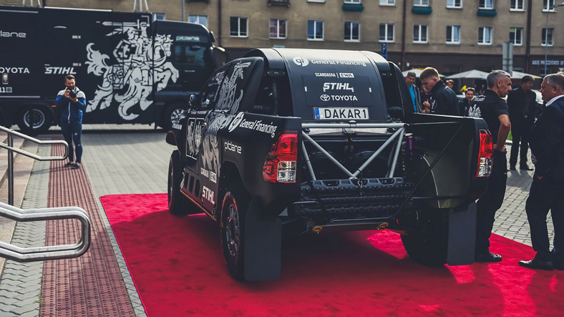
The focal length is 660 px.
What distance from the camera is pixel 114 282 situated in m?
5.66

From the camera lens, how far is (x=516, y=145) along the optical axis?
14336 millimetres

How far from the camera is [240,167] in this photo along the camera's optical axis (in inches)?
221

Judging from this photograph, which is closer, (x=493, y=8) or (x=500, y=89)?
(x=500, y=89)

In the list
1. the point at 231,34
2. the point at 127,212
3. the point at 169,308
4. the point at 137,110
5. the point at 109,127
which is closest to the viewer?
the point at 169,308

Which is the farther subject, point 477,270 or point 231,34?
point 231,34

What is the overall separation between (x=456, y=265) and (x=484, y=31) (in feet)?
155

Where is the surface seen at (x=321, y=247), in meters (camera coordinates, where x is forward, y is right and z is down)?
(7.18, 0.43, 0.96)

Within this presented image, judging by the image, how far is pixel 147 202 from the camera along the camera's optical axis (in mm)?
9820

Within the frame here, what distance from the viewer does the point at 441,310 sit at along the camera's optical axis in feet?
16.5

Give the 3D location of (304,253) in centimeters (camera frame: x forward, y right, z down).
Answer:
(689, 23, 99)

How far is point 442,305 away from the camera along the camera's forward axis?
5164 millimetres

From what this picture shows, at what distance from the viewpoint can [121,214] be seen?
8828 mm

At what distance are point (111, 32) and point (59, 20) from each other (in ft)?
5.30

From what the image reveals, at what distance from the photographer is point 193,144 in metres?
7.69

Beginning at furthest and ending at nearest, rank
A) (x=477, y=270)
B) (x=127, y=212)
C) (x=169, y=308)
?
(x=127, y=212), (x=477, y=270), (x=169, y=308)

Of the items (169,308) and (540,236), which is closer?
(169,308)

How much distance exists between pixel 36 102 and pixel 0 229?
14267 mm

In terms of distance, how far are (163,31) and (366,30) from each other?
27.7m

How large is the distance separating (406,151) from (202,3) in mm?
39313

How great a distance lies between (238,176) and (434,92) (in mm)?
4026

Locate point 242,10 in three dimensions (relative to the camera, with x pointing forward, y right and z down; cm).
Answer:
(4462, -262, -997)

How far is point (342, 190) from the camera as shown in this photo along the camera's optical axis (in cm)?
561
